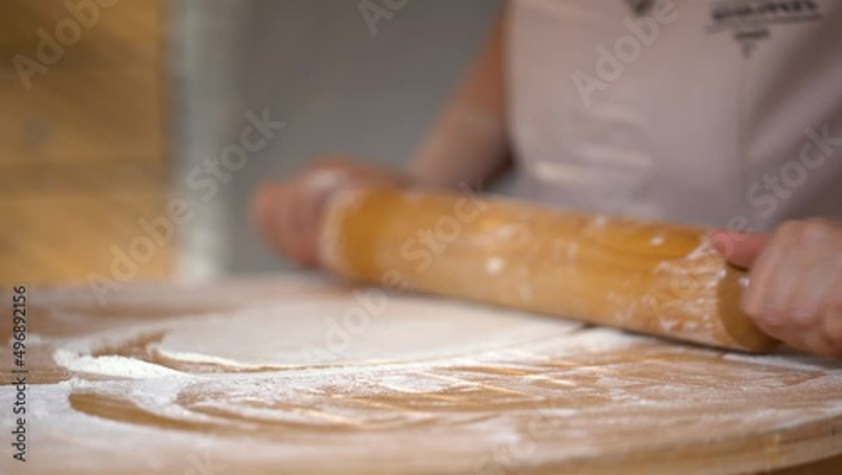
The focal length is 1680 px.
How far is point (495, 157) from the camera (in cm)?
147.4
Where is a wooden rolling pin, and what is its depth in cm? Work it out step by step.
Location: (543, 263)
Opposite edges: (324, 223), (772, 341)
Span in pixels = √((772 - 324)² + (341 - 223)²) = 463 px
Actual span ≈ 30.9 cm
Distance from the camera = focal length × actual span / span in pixels = 1680 × 30.9 / 463 = 112.1 cm
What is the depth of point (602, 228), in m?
1.091
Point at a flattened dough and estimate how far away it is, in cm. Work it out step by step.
Location: (351, 332)
Opposite edges: (155, 346), (576, 325)
Span in pixels = √((576 - 155)² + (346 - 325)²) = 422 px
Actual span ≈ 27.1 cm
Distance from the camera = focal length × actual span / span in pixels = 1680 × 27.1 / 422 = 107.9 cm
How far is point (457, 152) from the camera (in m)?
1.464
